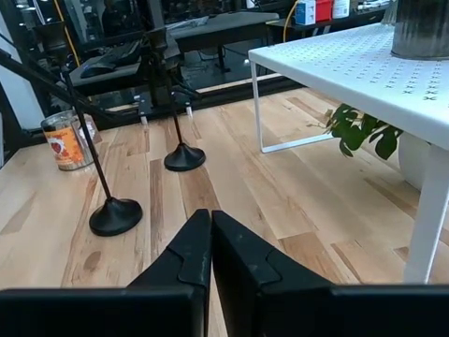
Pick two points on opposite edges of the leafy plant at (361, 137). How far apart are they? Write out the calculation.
Real size ≈ 8.7 cm
Opposite edges: (328, 121), (393, 152)
Size in the image = √((393 − 328)² + (152 − 121)²) = 72 px
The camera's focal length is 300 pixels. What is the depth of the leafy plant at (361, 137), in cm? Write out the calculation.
Depth = focal length × real size ÷ size in the image = 300 × 8.7 ÷ 72 = 36.2 cm
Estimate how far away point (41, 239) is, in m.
0.395
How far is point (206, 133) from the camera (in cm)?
59.5
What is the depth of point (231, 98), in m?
0.733
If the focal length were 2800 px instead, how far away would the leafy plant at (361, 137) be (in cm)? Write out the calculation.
Depth = focal length × real size ÷ size in the image = 2800 × 8.7 ÷ 72 = 338.3 cm
